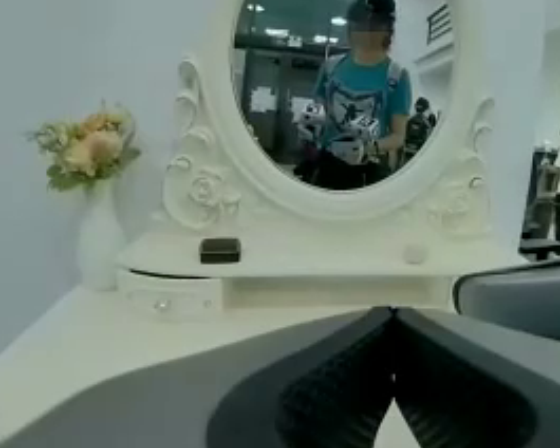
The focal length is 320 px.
**42 centimetres — is the spot at (258, 39) closer than that to the camera? Yes or no?**
no

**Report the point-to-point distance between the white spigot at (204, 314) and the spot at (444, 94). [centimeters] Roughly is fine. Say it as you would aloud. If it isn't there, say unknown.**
unknown

**Find the distance between the small dark compact and the camera. [centimeters] Roughly is fine. Say it as you would aloud. If it isn't there, say unknown.**
fifty-five centimetres

